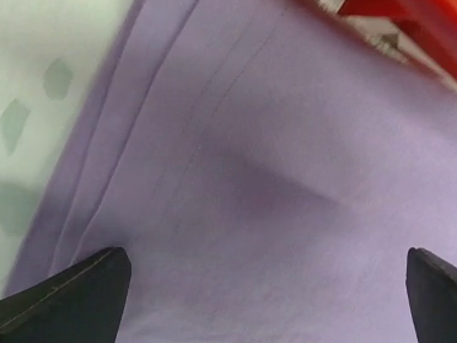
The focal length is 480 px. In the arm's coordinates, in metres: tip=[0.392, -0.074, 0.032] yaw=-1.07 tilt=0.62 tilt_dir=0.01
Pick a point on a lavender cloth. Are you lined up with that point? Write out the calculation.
Lavender cloth: pixel (265, 164)
Where the gripper would land, going straight down: (248, 233)
Error right in the picture ≈ 0.007 m
Error up in the picture ≈ 0.025 m
Picture right, in the arm's axes = (cos(yaw), sin(yaw)) = (cos(-1.07), sin(-1.07)) = (0.480, -0.877)
Picture up, in the arm's axes = (-sin(yaw), cos(yaw)) = (0.877, 0.480)
Move = error right * picture right + error up * picture up = 0.007 * (0.480, -0.877) + 0.025 * (0.877, 0.480) = (0.025, 0.006) m
New position = tip + move = (0.392, -0.074) + (0.025, 0.006) = (0.417, -0.068) m
Distance to move = sqrt(0.025^2 + 0.006^2) = 0.026 m
Lined up (within 0.02 m)? 0.026 >= 0.02, so no
